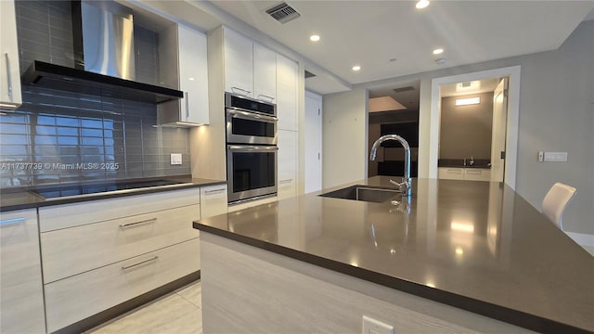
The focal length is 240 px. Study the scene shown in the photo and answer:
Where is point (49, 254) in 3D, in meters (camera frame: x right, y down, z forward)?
(-1.38, 0.49, 1.36)

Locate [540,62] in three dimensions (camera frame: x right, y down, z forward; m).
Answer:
(3.19, -1.37, 3.18)

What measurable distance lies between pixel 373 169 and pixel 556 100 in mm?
4842

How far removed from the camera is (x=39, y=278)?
1.33m

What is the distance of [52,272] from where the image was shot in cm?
137

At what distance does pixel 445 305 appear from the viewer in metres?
0.48

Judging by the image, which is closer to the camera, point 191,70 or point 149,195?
point 149,195

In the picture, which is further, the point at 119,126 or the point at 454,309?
the point at 119,126

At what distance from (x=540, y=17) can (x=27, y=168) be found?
4486mm

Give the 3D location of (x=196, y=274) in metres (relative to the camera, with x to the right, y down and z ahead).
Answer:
(-0.87, 0.93, 2.11)

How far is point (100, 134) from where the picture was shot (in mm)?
2014

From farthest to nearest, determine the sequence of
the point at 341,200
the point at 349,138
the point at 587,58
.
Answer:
1. the point at 349,138
2. the point at 587,58
3. the point at 341,200

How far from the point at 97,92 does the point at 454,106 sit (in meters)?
6.03

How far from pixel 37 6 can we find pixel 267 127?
1943 mm

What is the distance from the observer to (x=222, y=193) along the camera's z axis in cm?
228

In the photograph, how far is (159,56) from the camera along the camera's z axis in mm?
2381

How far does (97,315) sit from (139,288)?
25 centimetres

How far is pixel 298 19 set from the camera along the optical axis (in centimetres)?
235

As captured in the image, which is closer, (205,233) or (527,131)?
(205,233)

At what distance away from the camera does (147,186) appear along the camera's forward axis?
6.23 feet

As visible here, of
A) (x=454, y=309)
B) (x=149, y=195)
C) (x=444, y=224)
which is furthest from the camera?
(x=149, y=195)

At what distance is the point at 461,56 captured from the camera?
3.28 meters

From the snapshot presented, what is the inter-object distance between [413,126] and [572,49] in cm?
372
